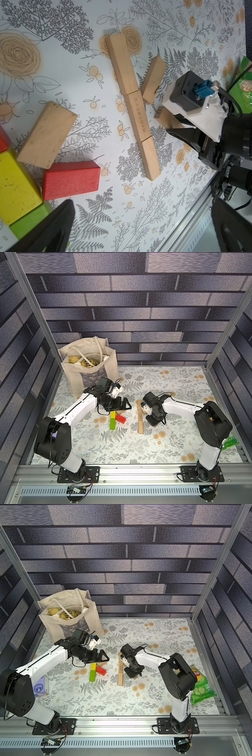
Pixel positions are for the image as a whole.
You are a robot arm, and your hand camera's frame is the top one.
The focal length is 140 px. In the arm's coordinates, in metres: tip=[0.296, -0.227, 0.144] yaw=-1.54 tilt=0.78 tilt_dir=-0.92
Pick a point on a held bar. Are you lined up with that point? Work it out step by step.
Held bar: at (164, 117)
Spot straight below the gripper: (90, 166)
Gap right in the picture ~ 0.142 m
Gap up in the picture ~ 0.056 m
Picture right, in the arm's axes = (cos(yaw), sin(yaw)) = (cos(-1.54), sin(-1.54)) = (0.031, -1.000)
Picture up, in the arm's axes = (-sin(yaw), cos(yaw)) = (1.000, 0.031)
Move = gap right * picture right + gap up * picture up = 0.142 * (0.031, -1.000) + 0.056 * (1.000, 0.031) = (0.060, -0.140) m
New position = tip + move = (0.296, -0.227) + (0.060, -0.140) = (0.356, -0.367) m
Distance to move = sqrt(0.060**2 + (-0.140)**2) = 0.152 m
Lined up (within 0.02 m)? 0.152 >= 0.02, so no
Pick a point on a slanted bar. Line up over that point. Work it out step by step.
Slanted bar: at (154, 80)
Spot straight below the gripper: (90, 166)
Gap right in the picture ~ 0.113 m
Gap up in the picture ~ 0.115 m
Picture right, in the arm's axes = (cos(yaw), sin(yaw)) = (cos(-1.54), sin(-1.54)) = (0.031, -1.000)
Picture up, in the arm's axes = (-sin(yaw), cos(yaw)) = (1.000, 0.031)
Move = gap right * picture right + gap up * picture up = 0.113 * (0.031, -1.000) + 0.115 * (1.000, 0.031) = (0.119, -0.109) m
New position = tip + move = (0.296, -0.227) + (0.119, -0.109) = (0.415, -0.336) m
Distance to move = sqrt(0.119**2 + (-0.109)**2) = 0.161 m
Lined up already (within 0.02 m)? 0.161 >= 0.02, so no
